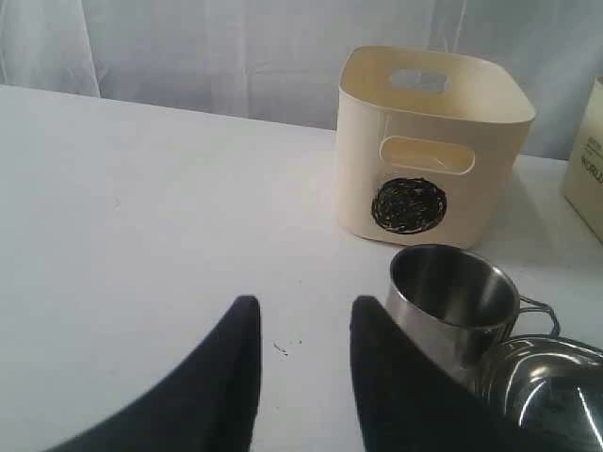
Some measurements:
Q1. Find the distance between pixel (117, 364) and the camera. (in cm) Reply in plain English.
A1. The camera sees pixel (117, 364) at a depth of 31.0 cm.

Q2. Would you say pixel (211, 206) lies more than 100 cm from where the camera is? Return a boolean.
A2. False

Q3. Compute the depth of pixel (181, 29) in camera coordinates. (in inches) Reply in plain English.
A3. Pixel (181, 29) sits 29.3 in from the camera.

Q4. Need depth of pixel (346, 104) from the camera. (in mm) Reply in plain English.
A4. The distance from the camera to pixel (346, 104) is 409 mm.

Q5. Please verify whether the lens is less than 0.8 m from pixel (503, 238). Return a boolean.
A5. True

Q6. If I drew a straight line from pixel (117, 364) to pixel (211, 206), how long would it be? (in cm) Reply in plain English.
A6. The 3D distance between pixel (117, 364) and pixel (211, 206) comes to 21.8 cm.

